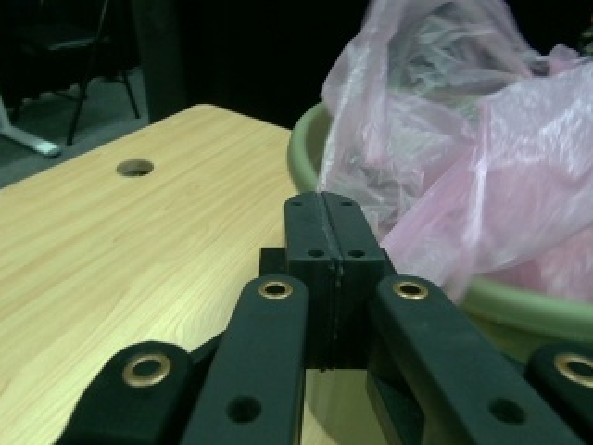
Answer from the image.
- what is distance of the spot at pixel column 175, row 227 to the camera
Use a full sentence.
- The camera is separated from the spot at pixel column 175, row 227 by 45.6 cm.
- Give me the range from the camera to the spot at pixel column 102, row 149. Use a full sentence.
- From the lens, the spot at pixel column 102, row 149 is about 57.9 cm away.
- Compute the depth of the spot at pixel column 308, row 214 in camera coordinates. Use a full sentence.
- The spot at pixel column 308, row 214 lies at roughly 11.1 cm from the camera.
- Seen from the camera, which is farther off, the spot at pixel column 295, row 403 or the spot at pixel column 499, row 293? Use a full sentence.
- Between the spot at pixel column 295, row 403 and the spot at pixel column 499, row 293, the more distant from the lens is the spot at pixel column 499, row 293.
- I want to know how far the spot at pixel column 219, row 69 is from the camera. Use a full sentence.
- From where the picture was taken, the spot at pixel column 219, row 69 is about 150.8 cm away.
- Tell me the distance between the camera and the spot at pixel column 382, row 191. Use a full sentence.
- Looking through the camera, the spot at pixel column 382, row 191 is about 18.0 cm away.
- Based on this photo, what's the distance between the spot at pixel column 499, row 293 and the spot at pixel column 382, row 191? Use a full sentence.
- The Euclidean distance from the spot at pixel column 499, row 293 to the spot at pixel column 382, row 191 measures 6.2 cm.
